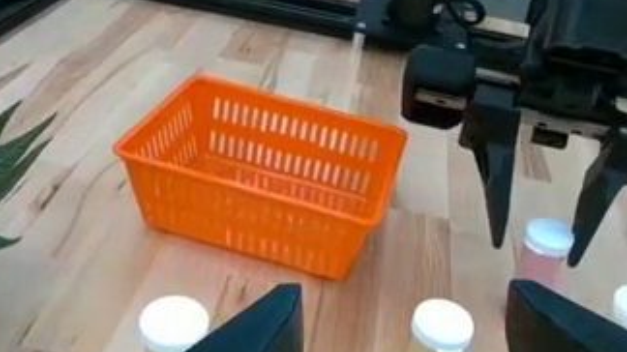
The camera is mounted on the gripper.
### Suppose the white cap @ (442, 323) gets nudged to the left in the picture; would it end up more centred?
yes

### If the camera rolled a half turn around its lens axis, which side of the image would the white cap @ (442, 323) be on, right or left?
left

